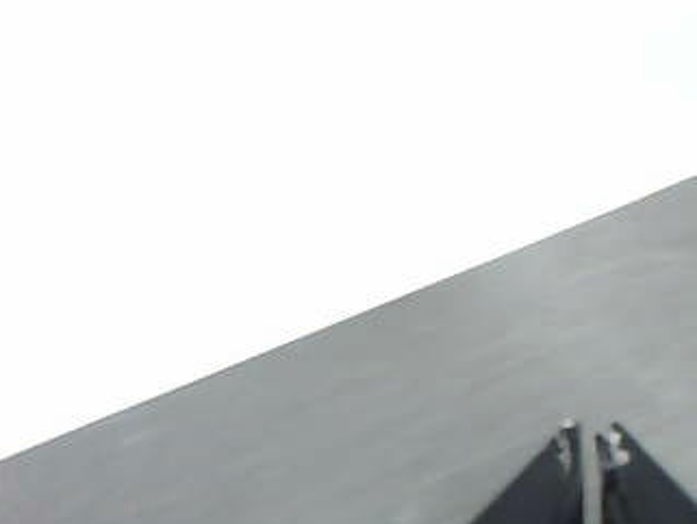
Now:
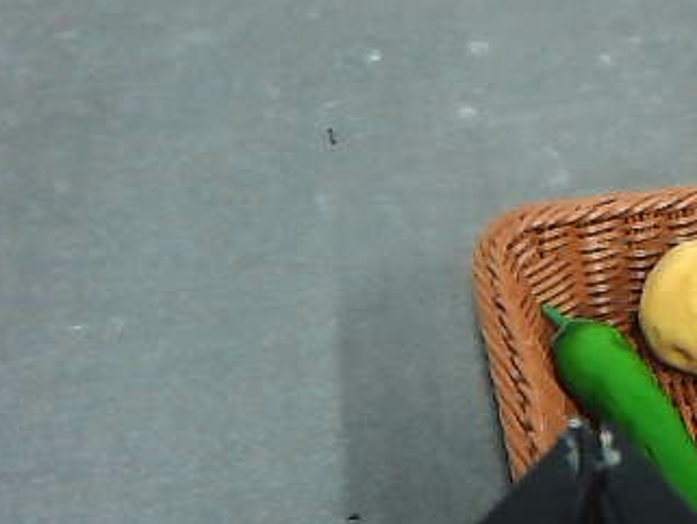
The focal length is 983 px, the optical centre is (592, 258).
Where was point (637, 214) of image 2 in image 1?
out of view
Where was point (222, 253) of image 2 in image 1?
out of view
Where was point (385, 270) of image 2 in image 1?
out of view
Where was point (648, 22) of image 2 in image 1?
[446, 447]
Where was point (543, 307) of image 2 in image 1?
out of view
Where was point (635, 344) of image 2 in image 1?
out of view
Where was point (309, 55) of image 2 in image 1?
out of view
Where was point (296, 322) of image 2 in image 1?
out of view
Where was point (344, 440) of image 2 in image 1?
out of view
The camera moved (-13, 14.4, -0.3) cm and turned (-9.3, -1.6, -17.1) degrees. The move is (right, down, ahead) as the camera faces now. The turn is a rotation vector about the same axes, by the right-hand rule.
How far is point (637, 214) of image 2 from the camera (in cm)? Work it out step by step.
Same point in image 1: out of view, so can't triangulate
Depth ≈ 41.4 cm
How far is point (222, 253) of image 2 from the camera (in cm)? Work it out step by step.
Same point in image 1: out of view, so can't triangulate
Depth ≈ 47.4 cm
